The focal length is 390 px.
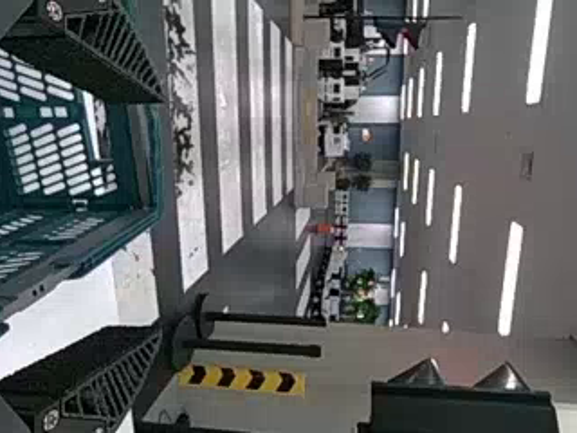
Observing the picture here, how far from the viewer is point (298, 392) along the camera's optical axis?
2327mm

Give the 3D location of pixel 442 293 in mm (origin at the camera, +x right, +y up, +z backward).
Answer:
(2754, -1369, -6835)

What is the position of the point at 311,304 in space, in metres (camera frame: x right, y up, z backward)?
(0.533, -2.023, -9.044)

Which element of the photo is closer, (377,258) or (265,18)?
(265,18)

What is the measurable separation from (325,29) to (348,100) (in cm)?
372.9

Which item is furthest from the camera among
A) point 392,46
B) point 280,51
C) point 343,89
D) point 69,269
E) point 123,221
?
point 343,89

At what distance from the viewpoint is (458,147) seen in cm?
615.4

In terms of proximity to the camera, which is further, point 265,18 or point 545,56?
point 265,18

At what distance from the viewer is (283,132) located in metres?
5.503

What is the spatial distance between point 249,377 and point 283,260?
3.487m

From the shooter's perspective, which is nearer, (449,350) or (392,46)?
(449,350)

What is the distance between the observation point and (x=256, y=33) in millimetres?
3947

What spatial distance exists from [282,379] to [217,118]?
190.2 cm

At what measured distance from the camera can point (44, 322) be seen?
443mm

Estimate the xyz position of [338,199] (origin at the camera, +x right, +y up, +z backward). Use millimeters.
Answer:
(1743, 598, -13576)

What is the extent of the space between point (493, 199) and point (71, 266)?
500.1 centimetres

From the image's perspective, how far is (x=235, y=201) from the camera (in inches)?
136.59

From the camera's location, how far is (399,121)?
1263.8 centimetres

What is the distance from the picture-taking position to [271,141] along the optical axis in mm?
4704

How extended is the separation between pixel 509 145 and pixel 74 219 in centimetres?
461.1

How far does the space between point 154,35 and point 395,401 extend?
209.2 cm

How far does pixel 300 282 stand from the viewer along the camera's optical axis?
24.562 feet

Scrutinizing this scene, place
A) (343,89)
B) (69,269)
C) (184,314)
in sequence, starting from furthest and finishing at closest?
1. (343,89)
2. (184,314)
3. (69,269)
